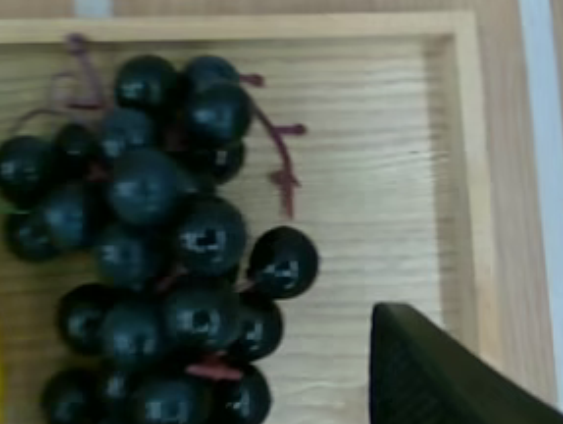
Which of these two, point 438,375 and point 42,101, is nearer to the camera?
point 438,375

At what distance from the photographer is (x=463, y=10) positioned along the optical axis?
281 mm

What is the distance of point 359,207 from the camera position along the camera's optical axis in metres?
0.27

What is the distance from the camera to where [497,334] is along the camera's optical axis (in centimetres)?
25.9

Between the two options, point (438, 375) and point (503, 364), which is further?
point (503, 364)

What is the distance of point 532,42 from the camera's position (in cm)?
28.5

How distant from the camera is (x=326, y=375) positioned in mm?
266

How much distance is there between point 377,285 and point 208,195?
0.282 feet

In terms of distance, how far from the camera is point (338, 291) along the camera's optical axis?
0.27 metres

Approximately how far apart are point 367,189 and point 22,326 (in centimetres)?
12.4

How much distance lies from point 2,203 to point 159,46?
0.240ft

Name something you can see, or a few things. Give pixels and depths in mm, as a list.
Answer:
- grapes (152, 297): 213 mm

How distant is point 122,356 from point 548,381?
0.16 meters

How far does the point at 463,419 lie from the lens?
0.08 meters

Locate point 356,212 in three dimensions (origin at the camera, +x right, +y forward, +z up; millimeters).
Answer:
(25, 267, 0)

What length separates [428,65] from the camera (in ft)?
0.89

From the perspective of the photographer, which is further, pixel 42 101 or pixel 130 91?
pixel 42 101

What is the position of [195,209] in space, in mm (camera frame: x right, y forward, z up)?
(-23, 203, 1)
